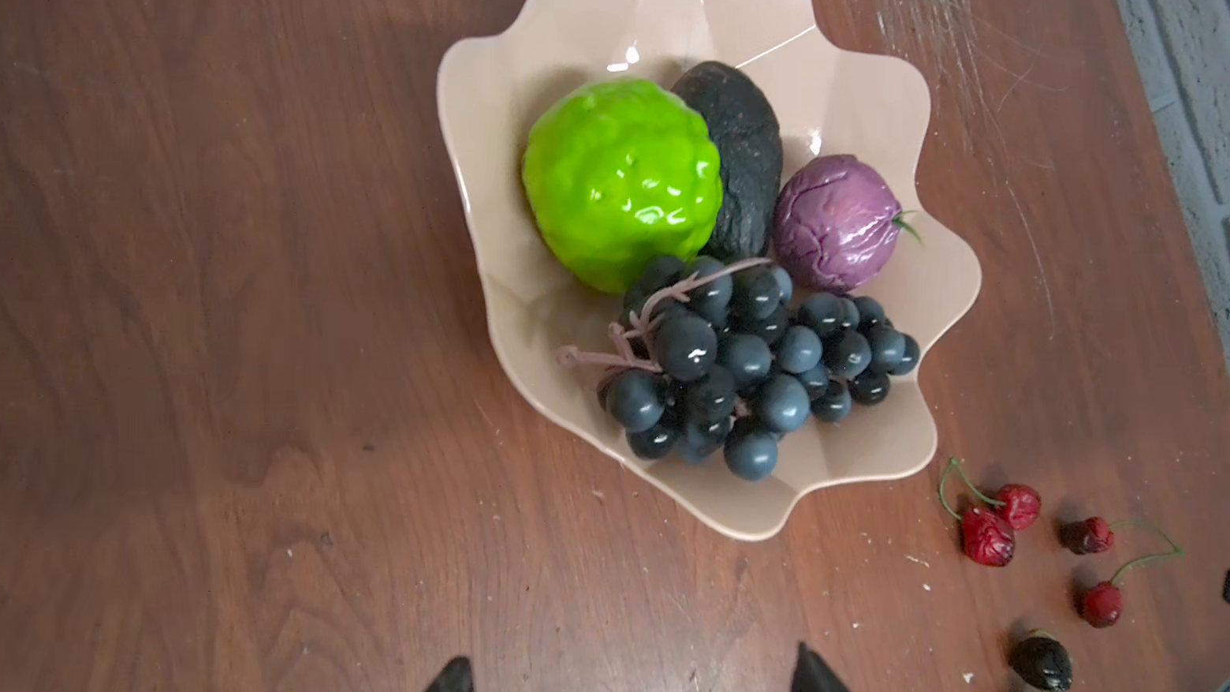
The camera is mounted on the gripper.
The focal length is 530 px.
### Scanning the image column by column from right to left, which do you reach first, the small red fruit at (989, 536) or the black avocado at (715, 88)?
the small red fruit

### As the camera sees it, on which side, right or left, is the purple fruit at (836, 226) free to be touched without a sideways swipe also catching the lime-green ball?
right

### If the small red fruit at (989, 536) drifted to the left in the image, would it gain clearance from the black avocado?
no

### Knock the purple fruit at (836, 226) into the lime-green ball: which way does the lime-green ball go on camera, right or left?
left

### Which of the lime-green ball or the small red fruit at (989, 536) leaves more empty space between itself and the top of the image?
the small red fruit

